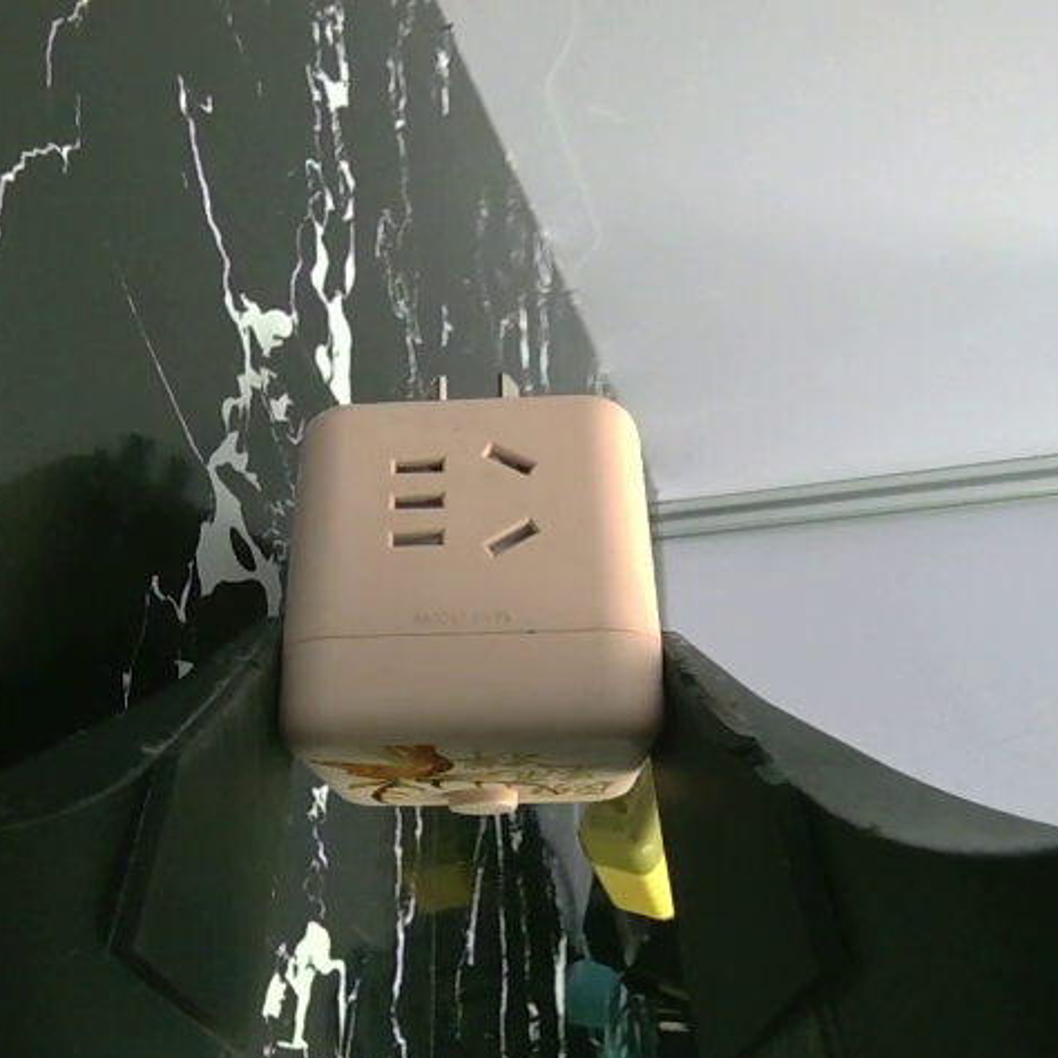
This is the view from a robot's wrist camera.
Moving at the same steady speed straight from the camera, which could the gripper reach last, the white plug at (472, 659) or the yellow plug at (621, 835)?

the yellow plug

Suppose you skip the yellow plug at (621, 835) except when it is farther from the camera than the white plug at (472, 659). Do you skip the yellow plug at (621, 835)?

no

